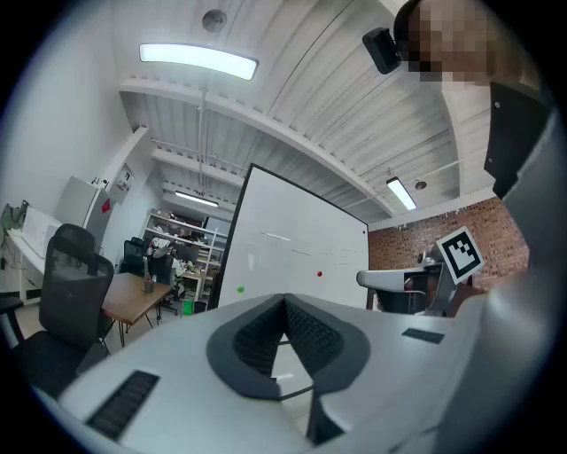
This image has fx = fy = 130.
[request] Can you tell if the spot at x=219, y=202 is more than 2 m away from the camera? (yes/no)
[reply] Yes.
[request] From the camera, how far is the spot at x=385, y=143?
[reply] 1.69 m.
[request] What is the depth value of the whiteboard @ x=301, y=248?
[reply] 0.84 m.
